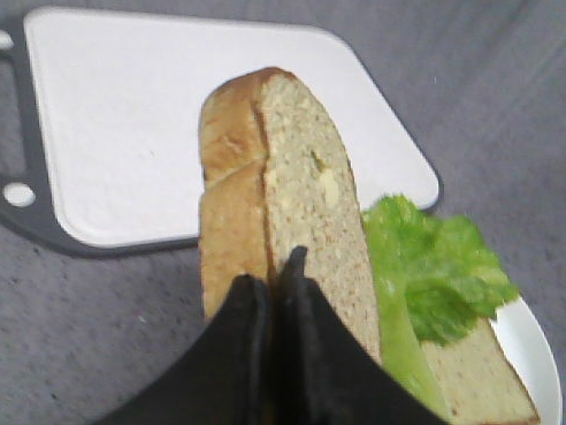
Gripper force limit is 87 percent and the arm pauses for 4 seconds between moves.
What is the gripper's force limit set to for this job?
The gripper force limit is 87 percent.
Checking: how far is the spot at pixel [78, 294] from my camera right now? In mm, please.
Its depth is about 311 mm.
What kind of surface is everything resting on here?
A dark grey surface with small light speckles.
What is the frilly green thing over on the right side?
A leaf of lettuce
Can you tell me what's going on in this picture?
A dark gripper at the bottom is in front of an upright slice of bread, with lettuce and another slice on a white plate to the right and a white board with a dark edge behind.
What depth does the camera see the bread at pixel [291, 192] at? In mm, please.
That's 144 mm.
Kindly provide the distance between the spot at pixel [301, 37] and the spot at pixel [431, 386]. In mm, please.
About 356 mm.
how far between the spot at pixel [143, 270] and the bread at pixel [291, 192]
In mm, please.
~210 mm
